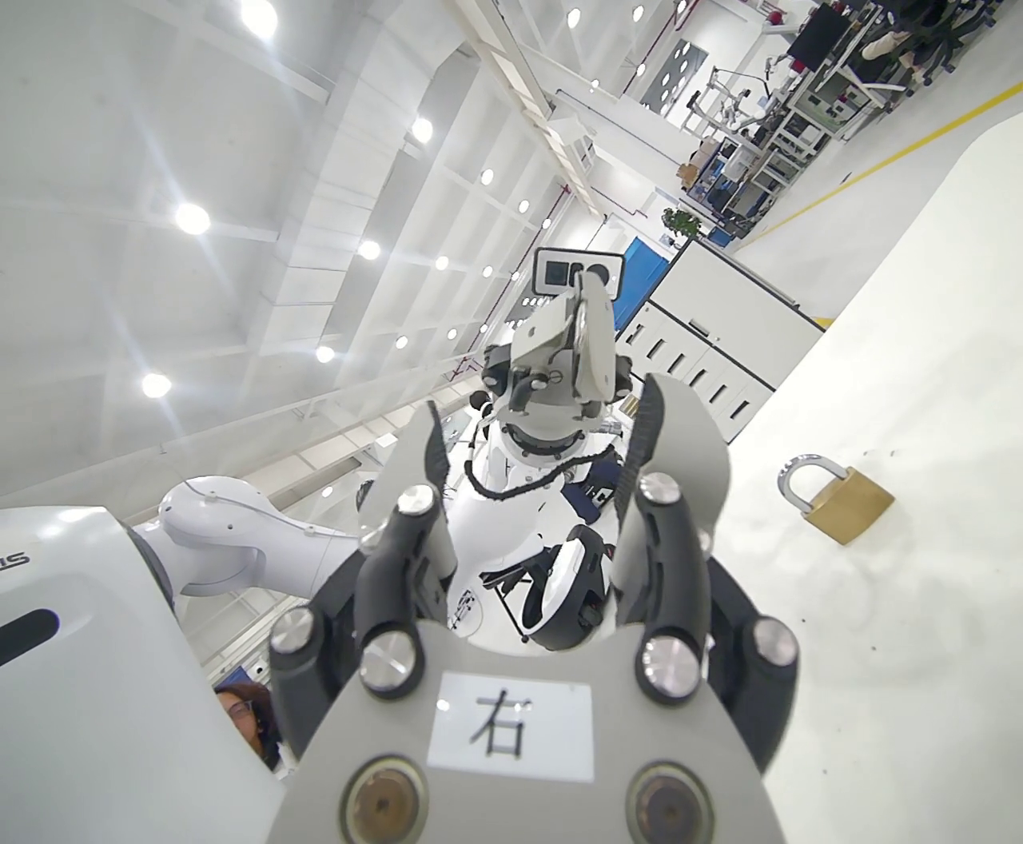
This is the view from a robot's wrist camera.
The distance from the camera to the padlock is 9.2 inches.
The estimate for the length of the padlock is 2.5 inches.
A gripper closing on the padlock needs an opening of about 1.7 inches.
